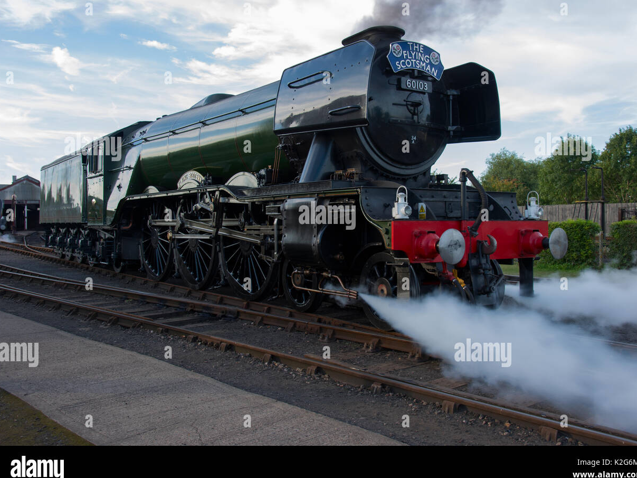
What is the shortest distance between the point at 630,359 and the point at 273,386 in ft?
11.3

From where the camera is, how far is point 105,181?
41.9ft

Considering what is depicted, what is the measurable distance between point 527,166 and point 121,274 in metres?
72.7

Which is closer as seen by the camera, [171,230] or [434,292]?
[434,292]

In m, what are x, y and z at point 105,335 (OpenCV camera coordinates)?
(-2.79, 1.26, 6.74)

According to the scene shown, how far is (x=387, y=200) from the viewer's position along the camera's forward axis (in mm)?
5512

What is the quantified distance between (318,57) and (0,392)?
483 cm

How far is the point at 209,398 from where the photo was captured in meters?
4.09

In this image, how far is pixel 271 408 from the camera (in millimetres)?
3822

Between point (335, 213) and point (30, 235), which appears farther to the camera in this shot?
point (30, 235)

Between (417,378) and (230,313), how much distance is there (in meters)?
3.67

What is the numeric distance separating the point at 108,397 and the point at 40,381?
0.92 meters

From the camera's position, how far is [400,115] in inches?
240

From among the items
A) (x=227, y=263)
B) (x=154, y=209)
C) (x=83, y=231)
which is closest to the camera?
(x=227, y=263)

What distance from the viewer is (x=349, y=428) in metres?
3.42

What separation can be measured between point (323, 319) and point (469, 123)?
336cm

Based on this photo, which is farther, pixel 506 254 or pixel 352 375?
pixel 506 254

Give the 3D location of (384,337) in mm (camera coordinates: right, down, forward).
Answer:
(717, 1057, 5490)

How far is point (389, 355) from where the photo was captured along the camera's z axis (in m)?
5.29

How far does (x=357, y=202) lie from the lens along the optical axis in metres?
5.57

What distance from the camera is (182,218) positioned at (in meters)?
9.69

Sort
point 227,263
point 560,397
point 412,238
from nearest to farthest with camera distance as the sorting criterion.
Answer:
point 560,397 < point 412,238 < point 227,263

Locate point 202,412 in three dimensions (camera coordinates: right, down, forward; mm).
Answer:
(-850, 1272, 3755)
